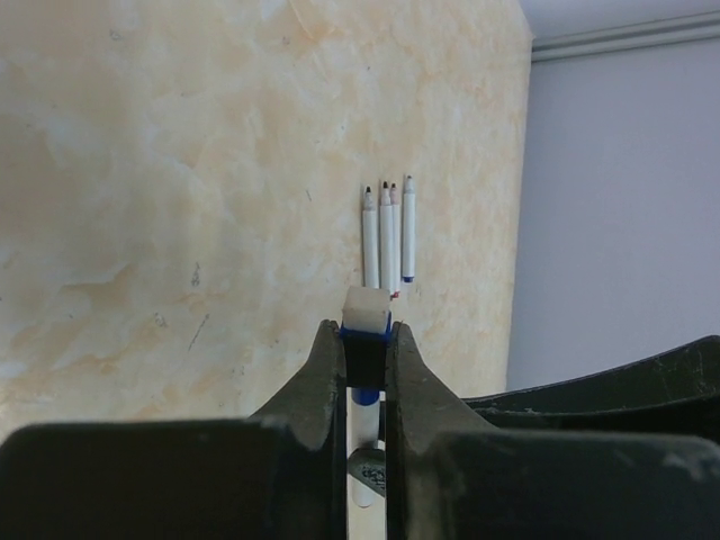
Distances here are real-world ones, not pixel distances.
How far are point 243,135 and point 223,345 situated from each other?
0.334 feet

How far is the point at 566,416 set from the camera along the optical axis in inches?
6.06

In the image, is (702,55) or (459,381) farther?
(702,55)

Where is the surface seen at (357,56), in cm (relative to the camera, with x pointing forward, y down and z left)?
(31.5, -13.9, 0.2)

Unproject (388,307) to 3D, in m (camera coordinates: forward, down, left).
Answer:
(0.129, 0.010, -0.008)

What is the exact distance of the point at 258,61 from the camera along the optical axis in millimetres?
240

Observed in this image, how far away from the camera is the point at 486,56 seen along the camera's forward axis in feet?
1.789

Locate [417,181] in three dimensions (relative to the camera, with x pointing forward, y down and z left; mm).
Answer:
(410, -75, -49)

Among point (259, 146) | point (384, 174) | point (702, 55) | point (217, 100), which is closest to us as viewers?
point (217, 100)

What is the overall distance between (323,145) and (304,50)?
5.3 centimetres

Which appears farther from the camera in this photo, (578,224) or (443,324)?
(578,224)

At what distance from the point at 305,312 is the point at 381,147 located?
14.0cm

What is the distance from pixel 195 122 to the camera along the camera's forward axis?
0.210 m

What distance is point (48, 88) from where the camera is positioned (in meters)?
0.159

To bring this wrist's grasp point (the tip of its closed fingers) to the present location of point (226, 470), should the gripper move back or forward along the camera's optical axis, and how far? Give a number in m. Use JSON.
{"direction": "back", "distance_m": 0.117}

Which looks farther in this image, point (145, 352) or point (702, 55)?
point (702, 55)

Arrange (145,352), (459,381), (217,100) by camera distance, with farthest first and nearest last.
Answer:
(459,381), (217,100), (145,352)

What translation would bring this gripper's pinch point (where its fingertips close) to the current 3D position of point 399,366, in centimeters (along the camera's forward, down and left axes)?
(-4.4, 0.1, -0.6)

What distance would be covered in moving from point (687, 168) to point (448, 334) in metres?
0.464

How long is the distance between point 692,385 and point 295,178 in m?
0.206

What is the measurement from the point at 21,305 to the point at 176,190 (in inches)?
2.86

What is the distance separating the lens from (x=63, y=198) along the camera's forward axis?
0.545 ft

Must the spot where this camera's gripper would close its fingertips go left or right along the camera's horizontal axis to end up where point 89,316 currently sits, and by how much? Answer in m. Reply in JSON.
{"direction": "left", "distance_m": 0.101}

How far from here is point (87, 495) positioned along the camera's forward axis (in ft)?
0.101

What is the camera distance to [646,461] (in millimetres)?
32

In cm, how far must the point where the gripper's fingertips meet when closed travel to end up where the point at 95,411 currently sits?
11.1

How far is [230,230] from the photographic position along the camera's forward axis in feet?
0.764
